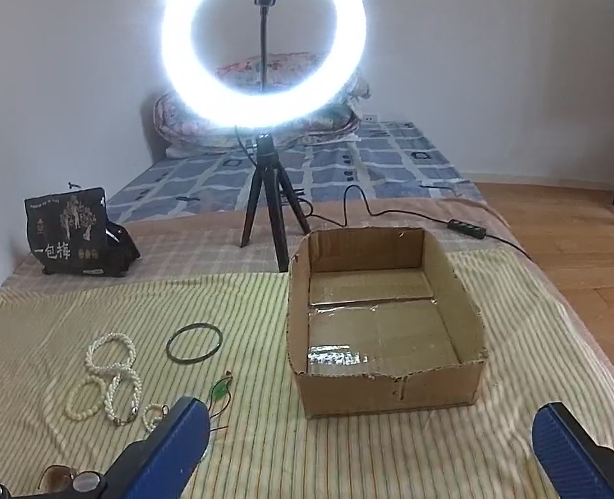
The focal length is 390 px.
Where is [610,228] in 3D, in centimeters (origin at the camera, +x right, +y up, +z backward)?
(130.0, 12.6, -133.6)

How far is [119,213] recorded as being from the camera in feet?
3.000

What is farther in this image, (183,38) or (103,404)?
(183,38)

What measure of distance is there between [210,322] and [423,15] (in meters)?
1.652

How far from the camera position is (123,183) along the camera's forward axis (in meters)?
1.175

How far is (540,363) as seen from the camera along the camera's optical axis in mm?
353

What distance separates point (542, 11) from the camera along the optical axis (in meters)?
1.371

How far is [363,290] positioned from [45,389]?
42.6cm

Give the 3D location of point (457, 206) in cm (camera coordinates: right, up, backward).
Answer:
(29.7, 8.9, -74.2)

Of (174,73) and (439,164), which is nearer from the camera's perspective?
(174,73)

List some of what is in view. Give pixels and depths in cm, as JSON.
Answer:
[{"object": "cardboard box", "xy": [383, 316], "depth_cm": 44.5}]

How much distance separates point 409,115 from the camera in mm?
1735

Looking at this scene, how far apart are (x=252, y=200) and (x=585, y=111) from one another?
1.880m

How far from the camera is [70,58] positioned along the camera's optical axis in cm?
81.3

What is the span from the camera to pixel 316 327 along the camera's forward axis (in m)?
0.440

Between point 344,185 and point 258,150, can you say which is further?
point 344,185

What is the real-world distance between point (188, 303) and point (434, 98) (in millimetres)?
1587

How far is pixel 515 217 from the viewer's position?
146.6cm
